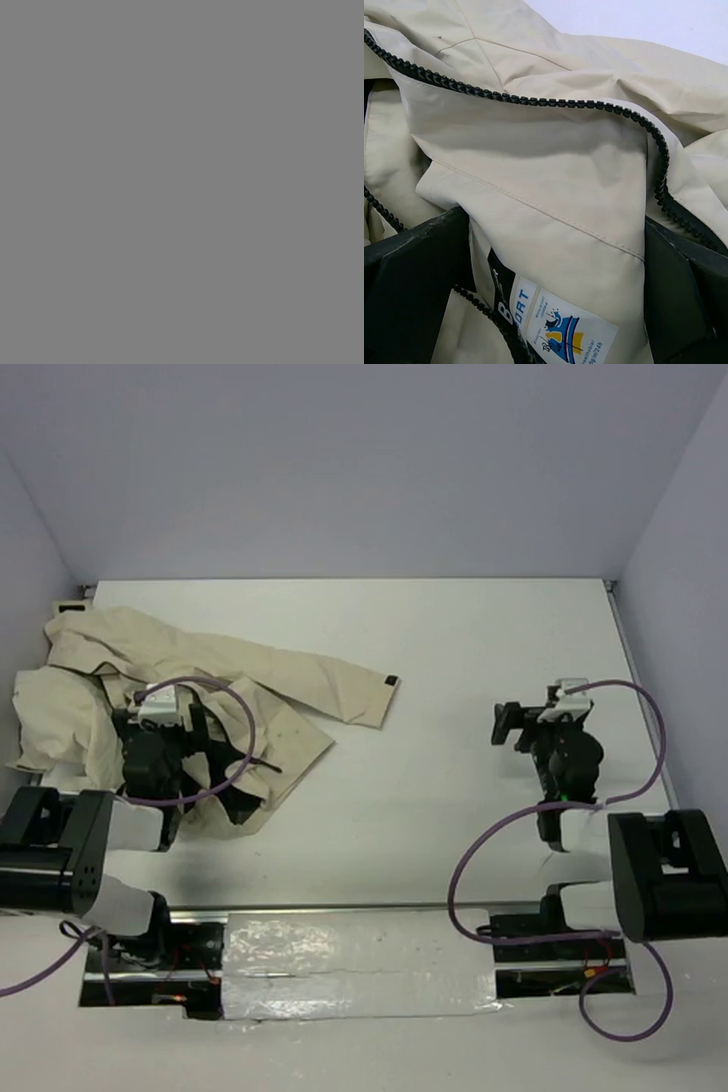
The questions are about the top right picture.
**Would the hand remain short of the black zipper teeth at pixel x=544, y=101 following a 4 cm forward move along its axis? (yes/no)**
No

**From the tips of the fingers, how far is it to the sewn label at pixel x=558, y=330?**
Looks like 5.4 cm.

